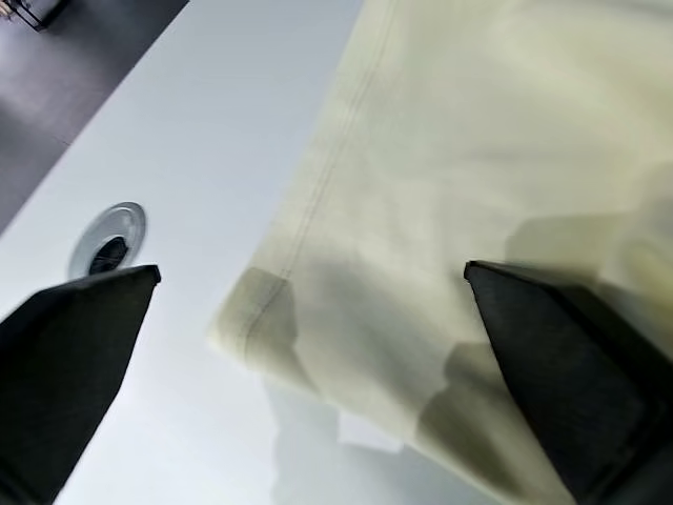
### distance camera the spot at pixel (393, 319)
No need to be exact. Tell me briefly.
Depth: 4 inches.

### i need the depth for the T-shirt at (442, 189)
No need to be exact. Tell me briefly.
5 inches or so.

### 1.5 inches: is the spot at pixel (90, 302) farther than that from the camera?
yes

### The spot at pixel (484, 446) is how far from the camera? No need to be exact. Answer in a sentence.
I'd estimate 3 inches.

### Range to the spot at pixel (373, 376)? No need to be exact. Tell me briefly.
4 inches, roughly.

